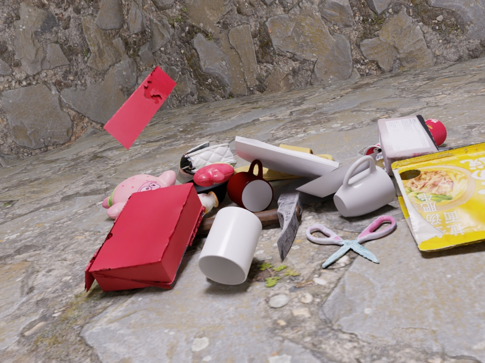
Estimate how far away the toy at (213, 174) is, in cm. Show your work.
Edges: (192, 179), (234, 169)
Actual size across the line of sight ≈ 9.2 cm
Size in the image = sqrt((234 - 192)^2 + (179 - 169)^2) = 43 px
Focal length ≈ 460 px
Distance = focal length * actual size / size in the image = 460 * 9.2 / 43 = 98.4 cm
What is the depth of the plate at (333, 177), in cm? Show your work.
Edges: (305, 193), (367, 162)
Actual size across the line of sight ≈ 13.4 cm
Size in the image = sqrt((367 - 305)^2 + (193 - 162)^2) = 69 px
Distance = focal length * actual size / size in the image = 460 * 13.4 / 69 = 89.3 cm
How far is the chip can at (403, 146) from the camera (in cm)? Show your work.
Edges: (364, 154), (434, 119)
Actual size across the line of sight ≈ 17.5 cm
Size in the image = sqrt((434 - 364)^2 + (154 - 119)^2) = 78 px
Distance = focal length * actual size / size in the image = 460 * 17.5 / 78 = 103.2 cm
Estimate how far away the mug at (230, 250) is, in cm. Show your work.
Edges: (242, 208), (218, 283)
Actual size across the line of sight ≈ 12.0 cm
Size in the image = sqrt((242 - 218)^2 + (283 - 208)^2) = 79 px
Distance = focal length * actual size / size in the image = 460 * 12.0 / 79 = 69.9 cm
